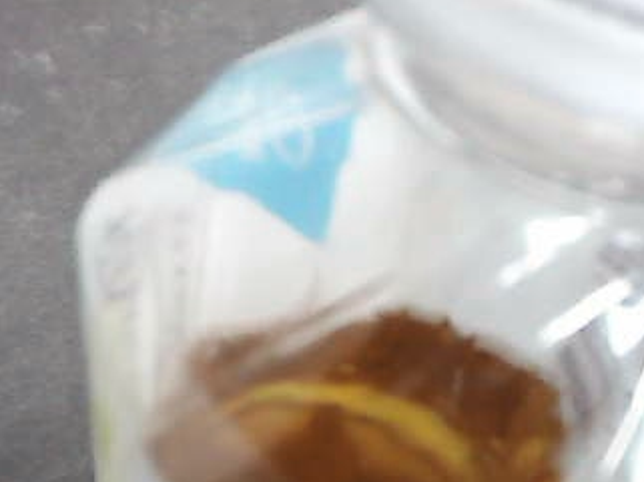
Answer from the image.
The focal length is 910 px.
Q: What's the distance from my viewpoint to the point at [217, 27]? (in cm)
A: In camera coordinates, the point at [217, 27] has a depth of 41.8 centimetres.
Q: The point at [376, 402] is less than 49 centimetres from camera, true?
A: yes
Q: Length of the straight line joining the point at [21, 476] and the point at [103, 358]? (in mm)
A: Measured in 3D, the distance from the point at [21, 476] to the point at [103, 358] is 38 millimetres.
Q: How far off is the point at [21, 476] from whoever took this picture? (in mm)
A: Relative to the camera, the point at [21, 476] sits at a depth of 240 millimetres.
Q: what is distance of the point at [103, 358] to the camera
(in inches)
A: Measured from the camera, the point at [103, 358] is 10.0 inches away.
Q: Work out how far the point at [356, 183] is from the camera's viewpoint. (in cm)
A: The distance between the lens and the point at [356, 183] is 31.3 centimetres.
